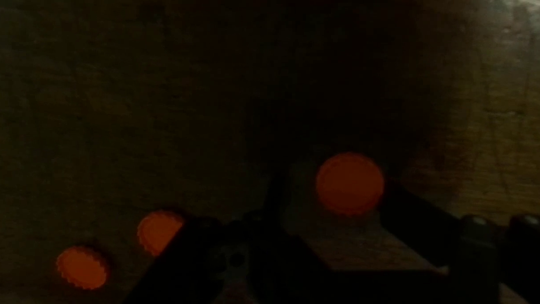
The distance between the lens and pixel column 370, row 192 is 14 centimeters.
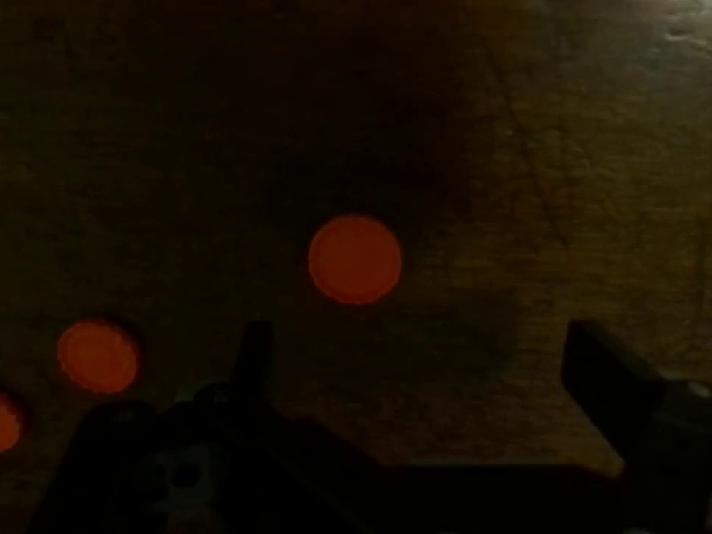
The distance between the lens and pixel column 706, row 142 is 17 centimeters.
